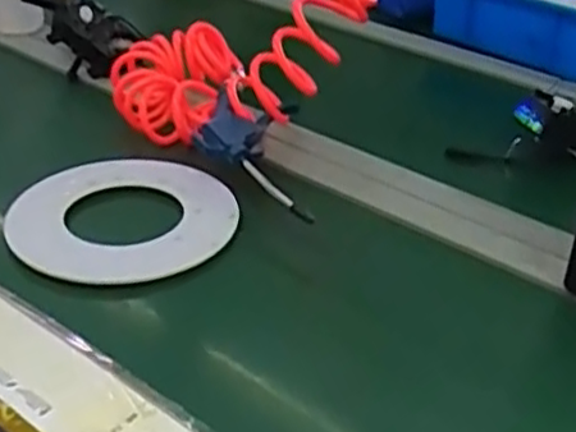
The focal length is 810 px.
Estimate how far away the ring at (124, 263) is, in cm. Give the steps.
Edge pixels: (3, 219), (240, 218)
Physical span ≈ 20.4 cm
Span in pixels = √((240 − 3)² + (219 − 218)²) = 237 px
Depth = focal length × physical span ÷ span in pixels = 810 × 20.4 ÷ 237 = 69.7 cm
